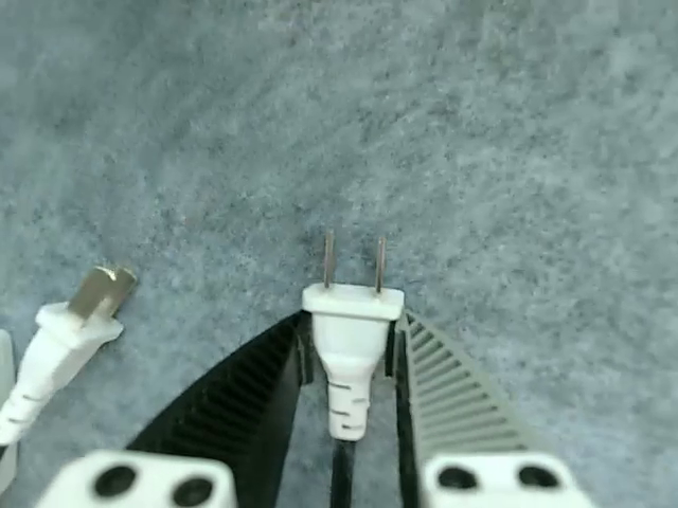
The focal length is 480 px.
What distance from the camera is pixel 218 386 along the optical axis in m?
0.098

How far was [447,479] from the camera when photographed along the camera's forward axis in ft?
0.250

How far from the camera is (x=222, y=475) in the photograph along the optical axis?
0.073 m

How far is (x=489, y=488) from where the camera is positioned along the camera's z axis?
0.237ft

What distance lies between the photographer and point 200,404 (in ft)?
0.302

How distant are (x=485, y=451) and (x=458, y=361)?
0.99 inches

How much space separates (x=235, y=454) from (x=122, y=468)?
0.018m

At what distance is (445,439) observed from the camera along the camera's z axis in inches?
3.28

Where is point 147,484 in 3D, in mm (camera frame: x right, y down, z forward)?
(-28, 34, 71)

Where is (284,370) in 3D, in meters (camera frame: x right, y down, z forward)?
(-0.012, 0.026, 0.108)

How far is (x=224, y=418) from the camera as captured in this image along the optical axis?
9.1 centimetres

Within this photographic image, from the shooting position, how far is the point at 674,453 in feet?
0.440
